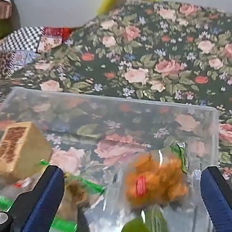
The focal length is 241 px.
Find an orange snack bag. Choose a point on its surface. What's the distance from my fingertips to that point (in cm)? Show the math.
Where the fingertips would meet: at (132, 178), depth ~ 12.9 cm
Orange snack bag: at (157, 178), depth ~ 21.7 cm
Ahead = object depth - fingertip depth = 21.7 - 12.9 = 8.8 cm
Right of the fingertips ~ 2.4 cm
Down from the fingertips ~ 2.5 cm
Distance = sqrt(ahead**2 + right**2 + down**2) = sqrt(8.8**2 + 2.4**2 + 2.5**2) = 9.5 cm
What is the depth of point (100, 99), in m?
0.261
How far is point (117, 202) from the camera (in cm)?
24.4
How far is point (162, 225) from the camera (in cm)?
17.9
